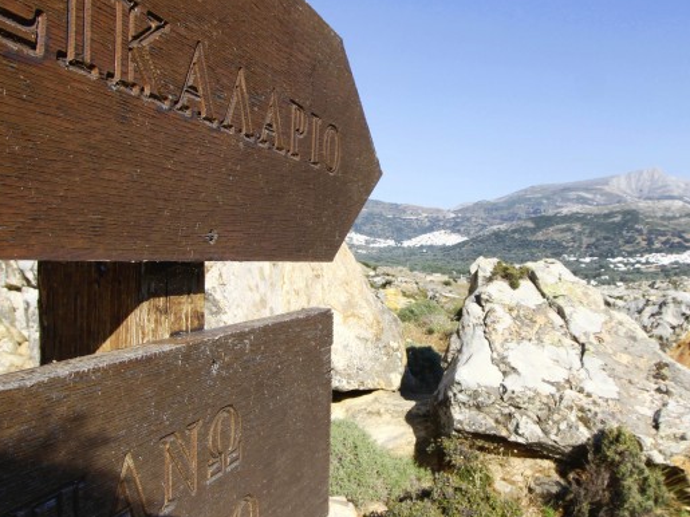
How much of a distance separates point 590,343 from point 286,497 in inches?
270

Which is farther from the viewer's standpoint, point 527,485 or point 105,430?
point 527,485

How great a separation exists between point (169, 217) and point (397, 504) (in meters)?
5.58

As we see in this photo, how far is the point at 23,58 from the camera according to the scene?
81 cm

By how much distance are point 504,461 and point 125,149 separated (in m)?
6.83

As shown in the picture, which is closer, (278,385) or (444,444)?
(278,385)

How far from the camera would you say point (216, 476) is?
47.5 inches

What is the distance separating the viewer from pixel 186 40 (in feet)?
3.62

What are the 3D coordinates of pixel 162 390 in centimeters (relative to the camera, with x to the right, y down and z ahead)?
(-30, 23, 105)

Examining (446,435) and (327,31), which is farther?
(446,435)

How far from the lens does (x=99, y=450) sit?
0.92 meters

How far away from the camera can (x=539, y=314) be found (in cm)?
780

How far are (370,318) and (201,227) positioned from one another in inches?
295

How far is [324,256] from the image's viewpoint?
1.80 m

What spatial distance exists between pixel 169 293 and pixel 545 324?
7.01 m

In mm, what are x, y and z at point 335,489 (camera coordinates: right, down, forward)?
(-78, 2420, 6260)

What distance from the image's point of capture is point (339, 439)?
22.7 feet

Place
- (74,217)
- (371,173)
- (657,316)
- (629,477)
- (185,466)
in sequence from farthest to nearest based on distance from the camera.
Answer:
(657,316), (629,477), (371,173), (185,466), (74,217)

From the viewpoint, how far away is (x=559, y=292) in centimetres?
831

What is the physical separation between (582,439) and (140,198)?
265 inches

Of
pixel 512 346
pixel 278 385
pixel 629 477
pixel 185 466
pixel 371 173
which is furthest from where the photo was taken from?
pixel 512 346

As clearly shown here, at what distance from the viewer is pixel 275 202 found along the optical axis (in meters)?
1.45

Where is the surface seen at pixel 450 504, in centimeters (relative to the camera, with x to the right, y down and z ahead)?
(105, 242, 578)
